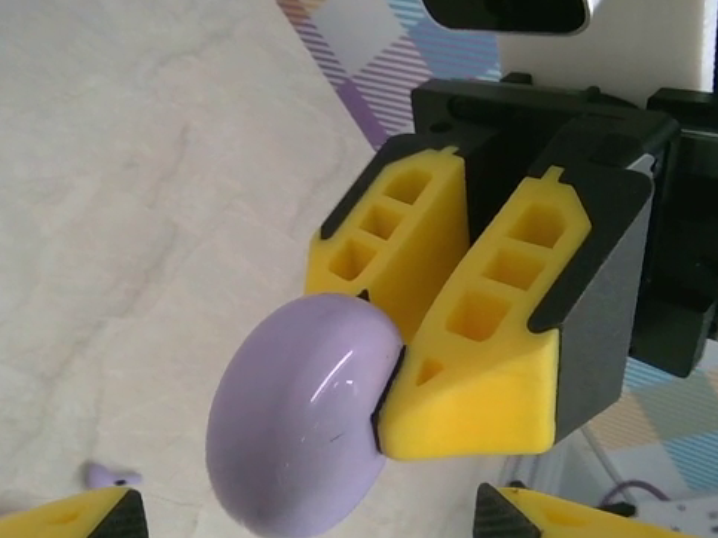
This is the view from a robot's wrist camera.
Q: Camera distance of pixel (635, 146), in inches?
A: 4.9
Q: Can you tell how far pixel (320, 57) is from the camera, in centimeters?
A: 74.0
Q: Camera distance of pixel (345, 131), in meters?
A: 0.651
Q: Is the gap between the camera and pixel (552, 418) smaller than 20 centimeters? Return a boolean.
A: True
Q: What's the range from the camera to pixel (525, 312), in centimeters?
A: 11.1
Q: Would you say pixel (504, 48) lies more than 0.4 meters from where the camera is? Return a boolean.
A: False
